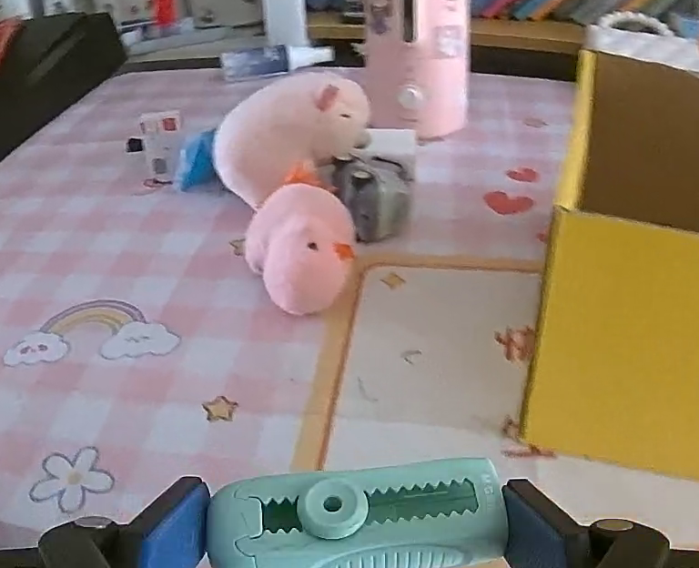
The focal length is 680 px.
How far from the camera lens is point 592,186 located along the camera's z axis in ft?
1.373

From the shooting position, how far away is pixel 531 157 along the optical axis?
0.514 metres

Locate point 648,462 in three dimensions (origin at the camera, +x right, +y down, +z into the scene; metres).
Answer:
(0.128, 0.075, 0.262)

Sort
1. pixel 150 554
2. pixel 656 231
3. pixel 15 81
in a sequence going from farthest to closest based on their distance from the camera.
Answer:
pixel 15 81, pixel 656 231, pixel 150 554

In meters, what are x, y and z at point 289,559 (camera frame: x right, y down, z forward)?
(-0.011, 0.051, 0.120)

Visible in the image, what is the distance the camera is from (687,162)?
38.3cm

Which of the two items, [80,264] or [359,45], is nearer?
[80,264]

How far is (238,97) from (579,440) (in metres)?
0.496

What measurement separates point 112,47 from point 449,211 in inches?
20.95

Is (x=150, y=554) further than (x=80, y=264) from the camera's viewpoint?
No

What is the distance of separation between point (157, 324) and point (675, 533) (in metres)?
0.279

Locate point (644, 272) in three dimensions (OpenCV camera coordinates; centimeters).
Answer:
(10.0, -0.5, 21.5)

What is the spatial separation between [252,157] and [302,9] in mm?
352

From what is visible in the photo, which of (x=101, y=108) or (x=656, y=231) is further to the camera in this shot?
(x=101, y=108)

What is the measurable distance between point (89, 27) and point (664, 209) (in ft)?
2.138

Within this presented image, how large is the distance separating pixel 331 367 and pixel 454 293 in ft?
0.286

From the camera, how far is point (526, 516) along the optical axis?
4.40 inches

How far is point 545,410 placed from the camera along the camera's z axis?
0.874 ft

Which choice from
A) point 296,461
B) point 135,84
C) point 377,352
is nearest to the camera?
point 296,461

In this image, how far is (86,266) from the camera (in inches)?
16.29

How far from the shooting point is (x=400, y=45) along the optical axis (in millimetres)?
500

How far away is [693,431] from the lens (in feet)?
0.802

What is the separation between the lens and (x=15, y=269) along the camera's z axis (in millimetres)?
418
